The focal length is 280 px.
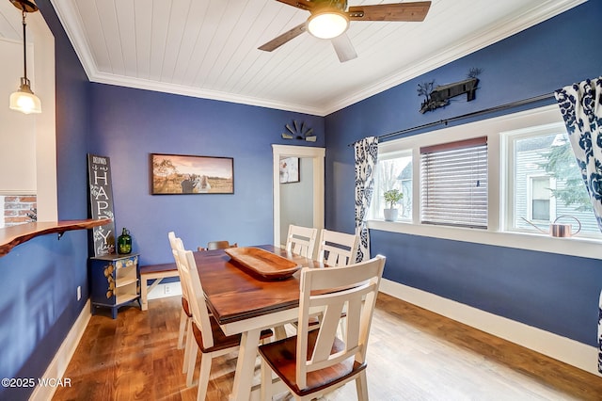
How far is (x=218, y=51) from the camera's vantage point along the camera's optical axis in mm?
2811

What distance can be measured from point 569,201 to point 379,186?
2035mm

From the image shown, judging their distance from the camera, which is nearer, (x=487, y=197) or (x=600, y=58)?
(x=600, y=58)

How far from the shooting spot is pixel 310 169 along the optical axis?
18.6 ft

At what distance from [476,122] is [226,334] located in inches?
111

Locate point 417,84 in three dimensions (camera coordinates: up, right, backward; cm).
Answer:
(135, 135, -323)

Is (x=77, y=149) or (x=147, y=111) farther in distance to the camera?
(x=147, y=111)

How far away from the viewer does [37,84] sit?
1966 millimetres

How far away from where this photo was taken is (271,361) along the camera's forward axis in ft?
4.53

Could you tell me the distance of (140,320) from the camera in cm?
292

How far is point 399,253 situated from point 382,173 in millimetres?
1131

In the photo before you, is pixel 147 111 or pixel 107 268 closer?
pixel 107 268

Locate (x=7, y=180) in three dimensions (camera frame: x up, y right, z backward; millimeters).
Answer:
(144, -2089, -1977)

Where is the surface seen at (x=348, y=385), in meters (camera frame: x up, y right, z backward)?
(-1.25, 0.32, -1.88)

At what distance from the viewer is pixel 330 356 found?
4.24 feet

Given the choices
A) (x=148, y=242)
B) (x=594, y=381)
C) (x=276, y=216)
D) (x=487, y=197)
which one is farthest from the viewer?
(x=276, y=216)

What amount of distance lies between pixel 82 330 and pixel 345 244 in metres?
2.59

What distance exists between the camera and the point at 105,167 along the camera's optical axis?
330 cm

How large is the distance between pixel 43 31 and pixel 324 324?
2.59 m

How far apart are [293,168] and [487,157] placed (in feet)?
13.5

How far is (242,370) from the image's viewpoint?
133 centimetres

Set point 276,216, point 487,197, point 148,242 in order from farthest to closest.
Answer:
point 276,216
point 148,242
point 487,197

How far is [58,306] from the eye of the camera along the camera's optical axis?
201 cm
